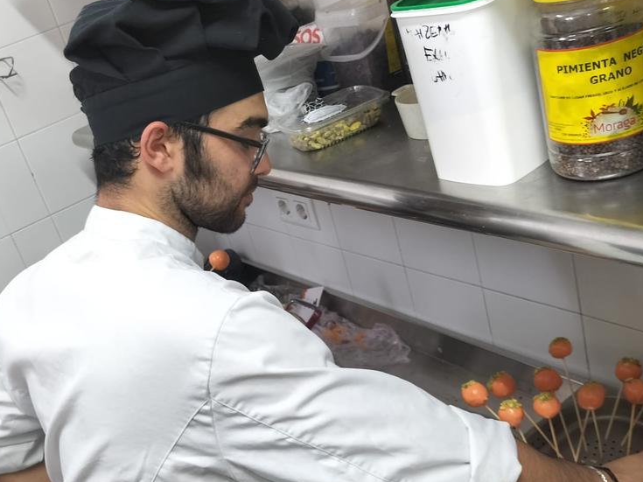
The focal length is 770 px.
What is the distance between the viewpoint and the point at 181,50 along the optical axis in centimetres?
91

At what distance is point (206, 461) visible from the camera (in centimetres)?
85

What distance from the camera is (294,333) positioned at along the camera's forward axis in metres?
0.82

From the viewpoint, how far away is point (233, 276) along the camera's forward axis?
2134 mm

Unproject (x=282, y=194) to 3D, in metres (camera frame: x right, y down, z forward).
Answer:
(-0.10, -0.12, 1.97)

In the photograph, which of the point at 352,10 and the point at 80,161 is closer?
the point at 352,10

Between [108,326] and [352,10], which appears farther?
[352,10]

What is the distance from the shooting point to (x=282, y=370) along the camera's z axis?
30.8 inches

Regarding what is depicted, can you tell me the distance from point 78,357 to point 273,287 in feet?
4.16

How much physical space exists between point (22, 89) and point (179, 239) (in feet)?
4.31

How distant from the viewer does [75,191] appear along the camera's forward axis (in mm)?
2221

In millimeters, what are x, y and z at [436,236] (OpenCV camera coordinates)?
(226, -7, 1563)

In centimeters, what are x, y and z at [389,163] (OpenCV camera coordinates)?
(10, -12, 117)

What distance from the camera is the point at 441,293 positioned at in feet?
5.37

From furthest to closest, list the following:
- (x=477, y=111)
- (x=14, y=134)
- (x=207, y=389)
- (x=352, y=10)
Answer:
(x=14, y=134)
(x=352, y=10)
(x=477, y=111)
(x=207, y=389)

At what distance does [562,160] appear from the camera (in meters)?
0.93

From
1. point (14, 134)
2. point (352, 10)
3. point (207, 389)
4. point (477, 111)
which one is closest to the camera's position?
point (207, 389)

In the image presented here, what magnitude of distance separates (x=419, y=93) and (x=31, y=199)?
57.7 inches

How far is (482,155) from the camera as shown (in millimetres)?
970

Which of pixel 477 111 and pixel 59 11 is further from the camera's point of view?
pixel 59 11

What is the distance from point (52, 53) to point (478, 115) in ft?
5.03

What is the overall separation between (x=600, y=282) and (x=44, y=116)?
154cm

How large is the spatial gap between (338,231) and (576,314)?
0.65 m
